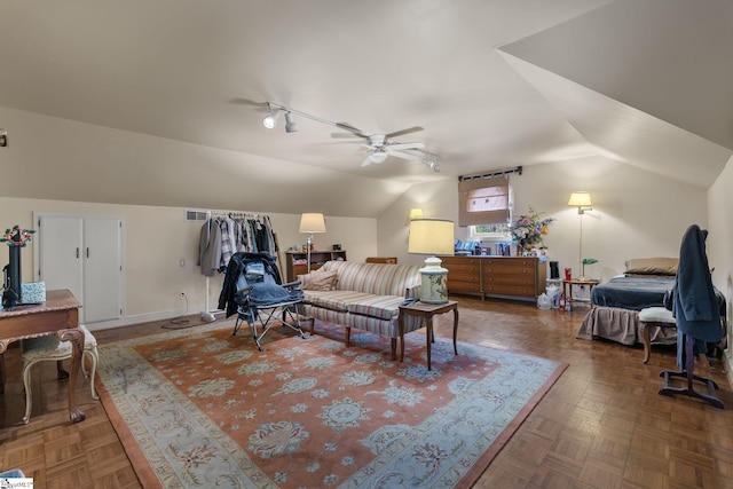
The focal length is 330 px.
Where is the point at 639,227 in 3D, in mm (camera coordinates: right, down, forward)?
(4327, -272, 5258)

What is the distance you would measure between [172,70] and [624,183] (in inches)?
250

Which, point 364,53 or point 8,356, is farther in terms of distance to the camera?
point 8,356

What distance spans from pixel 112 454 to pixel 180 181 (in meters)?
3.89

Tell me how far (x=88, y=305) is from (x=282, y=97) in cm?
406

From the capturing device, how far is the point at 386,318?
3.32 m

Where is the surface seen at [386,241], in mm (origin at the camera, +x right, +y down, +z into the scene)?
(528, -91, 8750)

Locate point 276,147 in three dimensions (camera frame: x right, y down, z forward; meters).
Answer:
(-1.27, -1.37, 4.68)

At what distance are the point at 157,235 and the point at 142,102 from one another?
2.71 meters

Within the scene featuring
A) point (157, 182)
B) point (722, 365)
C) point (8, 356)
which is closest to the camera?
point (722, 365)

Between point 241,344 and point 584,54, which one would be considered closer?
point 584,54

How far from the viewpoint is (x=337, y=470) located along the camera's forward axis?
1757 mm

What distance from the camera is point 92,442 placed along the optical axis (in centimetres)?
206

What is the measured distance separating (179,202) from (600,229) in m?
6.98

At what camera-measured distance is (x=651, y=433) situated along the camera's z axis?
2055 millimetres

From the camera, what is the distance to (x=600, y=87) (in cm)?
229

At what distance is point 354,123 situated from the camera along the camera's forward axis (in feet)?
12.4

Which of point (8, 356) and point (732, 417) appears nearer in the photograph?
point (732, 417)

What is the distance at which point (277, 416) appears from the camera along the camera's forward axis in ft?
7.55

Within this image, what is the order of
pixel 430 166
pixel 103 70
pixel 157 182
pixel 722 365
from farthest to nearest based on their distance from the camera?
pixel 430 166 > pixel 157 182 > pixel 722 365 > pixel 103 70

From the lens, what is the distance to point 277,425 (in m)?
2.19

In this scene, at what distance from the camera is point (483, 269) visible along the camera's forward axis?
21.1 ft

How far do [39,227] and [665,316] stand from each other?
23.3 ft
